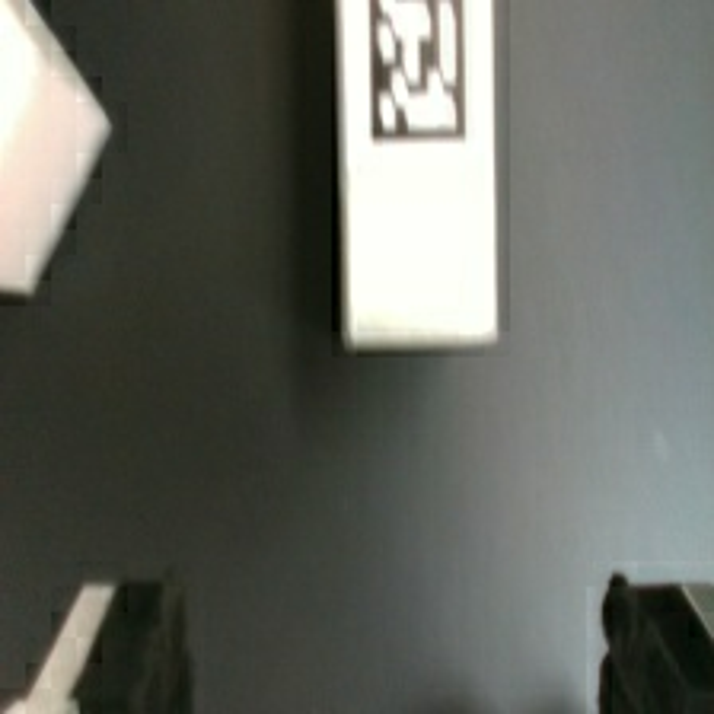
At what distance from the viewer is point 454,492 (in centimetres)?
13.1

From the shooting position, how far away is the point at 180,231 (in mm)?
126

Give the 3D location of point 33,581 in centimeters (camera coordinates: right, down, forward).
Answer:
(-8.0, 3.2, 12.3)

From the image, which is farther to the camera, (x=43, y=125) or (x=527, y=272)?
(x=527, y=272)

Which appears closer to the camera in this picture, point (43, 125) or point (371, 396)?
point (43, 125)

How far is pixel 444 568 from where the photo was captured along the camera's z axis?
13.1cm

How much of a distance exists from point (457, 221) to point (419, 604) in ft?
0.19

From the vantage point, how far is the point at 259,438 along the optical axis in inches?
5.02

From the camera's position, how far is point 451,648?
0.13m

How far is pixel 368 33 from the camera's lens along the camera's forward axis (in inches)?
4.01

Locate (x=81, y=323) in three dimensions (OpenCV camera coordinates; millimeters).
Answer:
(-69, -4, 124)

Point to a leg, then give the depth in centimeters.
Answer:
(422, 176), 10.2 centimeters

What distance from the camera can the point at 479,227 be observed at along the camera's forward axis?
10.2 cm

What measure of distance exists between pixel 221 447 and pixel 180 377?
0.01 metres

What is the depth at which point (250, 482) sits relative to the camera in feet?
0.42

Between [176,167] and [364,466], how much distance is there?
6.4 centimetres

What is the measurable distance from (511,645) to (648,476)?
0.148 feet
